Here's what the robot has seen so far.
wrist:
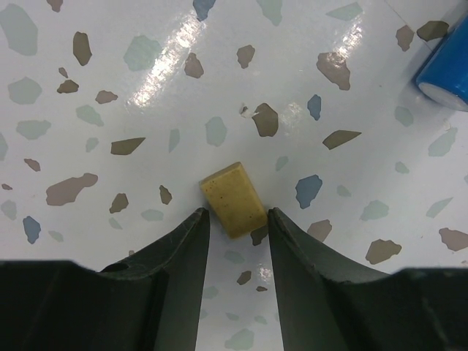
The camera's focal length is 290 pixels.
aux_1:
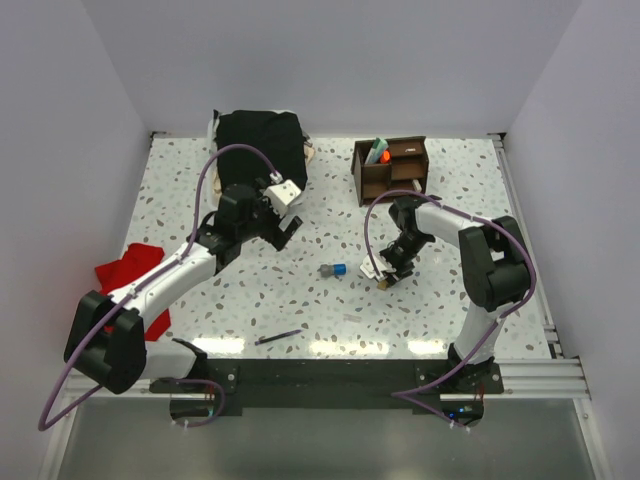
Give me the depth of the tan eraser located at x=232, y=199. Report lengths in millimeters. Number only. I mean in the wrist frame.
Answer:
138
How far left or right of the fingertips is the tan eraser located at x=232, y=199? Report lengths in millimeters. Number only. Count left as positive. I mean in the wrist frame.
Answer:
+2
